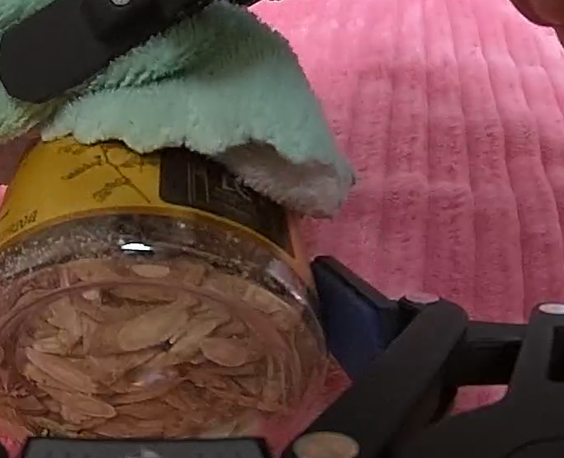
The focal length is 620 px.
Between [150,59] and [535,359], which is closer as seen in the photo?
[535,359]

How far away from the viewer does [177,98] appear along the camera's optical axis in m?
0.127

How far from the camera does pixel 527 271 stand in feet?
0.587

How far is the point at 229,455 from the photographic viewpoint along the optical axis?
6.5cm

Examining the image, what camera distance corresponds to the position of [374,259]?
0.631ft

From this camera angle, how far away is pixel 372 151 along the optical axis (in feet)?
0.775

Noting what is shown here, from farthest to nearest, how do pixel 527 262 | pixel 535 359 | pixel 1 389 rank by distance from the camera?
pixel 527 262 → pixel 1 389 → pixel 535 359

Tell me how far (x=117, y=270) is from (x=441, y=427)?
0.198ft

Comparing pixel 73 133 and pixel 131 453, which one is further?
pixel 73 133

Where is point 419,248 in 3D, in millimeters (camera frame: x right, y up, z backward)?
(43, -7, -193)

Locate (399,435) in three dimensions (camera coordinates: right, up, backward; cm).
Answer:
(1.6, -2.6, -7.6)

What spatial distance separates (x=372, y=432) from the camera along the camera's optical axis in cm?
7.3

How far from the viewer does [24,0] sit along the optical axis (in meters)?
0.124

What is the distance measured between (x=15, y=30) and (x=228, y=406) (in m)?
0.090

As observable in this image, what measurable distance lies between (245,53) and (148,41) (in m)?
0.021

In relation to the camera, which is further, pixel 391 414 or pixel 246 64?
pixel 246 64

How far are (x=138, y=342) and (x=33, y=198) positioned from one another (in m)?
0.037

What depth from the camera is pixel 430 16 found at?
32.2 centimetres

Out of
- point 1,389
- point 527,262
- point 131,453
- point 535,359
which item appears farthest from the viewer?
point 527,262

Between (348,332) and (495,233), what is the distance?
0.090 metres

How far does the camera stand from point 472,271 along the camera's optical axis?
0.598 ft

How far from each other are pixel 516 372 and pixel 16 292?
0.084 meters

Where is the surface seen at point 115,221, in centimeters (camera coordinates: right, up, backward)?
(-3.0, 0.1, -10.9)
